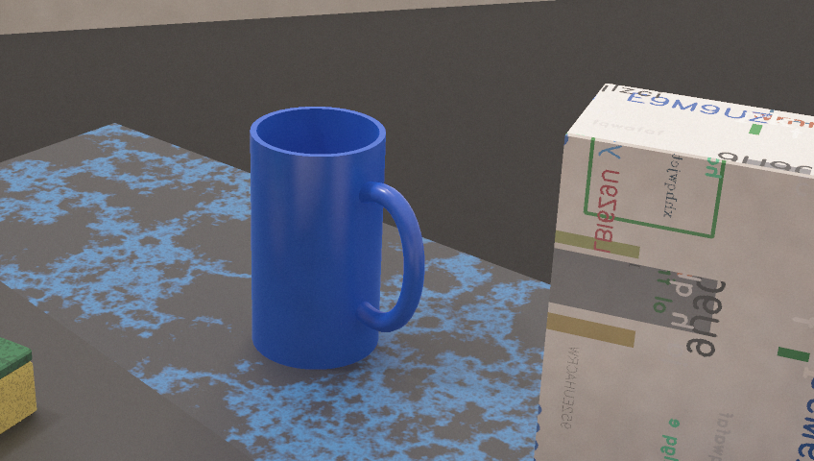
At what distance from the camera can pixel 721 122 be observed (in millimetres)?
489

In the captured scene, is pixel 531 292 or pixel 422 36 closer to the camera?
pixel 531 292

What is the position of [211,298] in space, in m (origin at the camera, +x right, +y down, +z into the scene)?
(-0.106, 0.037, 0.746)

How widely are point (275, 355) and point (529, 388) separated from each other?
128 mm

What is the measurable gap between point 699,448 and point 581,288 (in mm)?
75

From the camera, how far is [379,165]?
2.160 feet

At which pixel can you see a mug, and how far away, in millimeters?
(324, 237), 653 millimeters

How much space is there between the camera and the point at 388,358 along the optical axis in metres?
0.70

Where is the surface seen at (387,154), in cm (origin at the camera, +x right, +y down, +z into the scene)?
(-4.3, -16.7, 301.4)

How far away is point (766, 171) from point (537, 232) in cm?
223.5

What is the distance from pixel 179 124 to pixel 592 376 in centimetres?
269.6

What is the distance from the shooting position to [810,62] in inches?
146.12

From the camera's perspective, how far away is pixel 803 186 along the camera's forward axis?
17.74 inches

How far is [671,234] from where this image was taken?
474 millimetres

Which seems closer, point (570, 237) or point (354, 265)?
point (570, 237)

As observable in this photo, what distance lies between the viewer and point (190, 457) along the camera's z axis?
60.9cm

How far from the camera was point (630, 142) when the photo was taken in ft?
1.54
